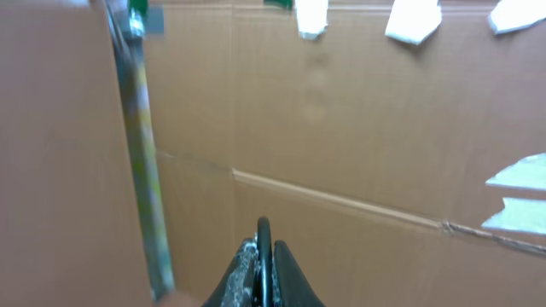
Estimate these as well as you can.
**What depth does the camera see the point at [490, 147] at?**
368 millimetres

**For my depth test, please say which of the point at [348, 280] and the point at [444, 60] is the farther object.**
the point at [348, 280]

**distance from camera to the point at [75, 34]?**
442 millimetres

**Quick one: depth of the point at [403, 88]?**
390 millimetres

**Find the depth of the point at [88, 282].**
541 millimetres

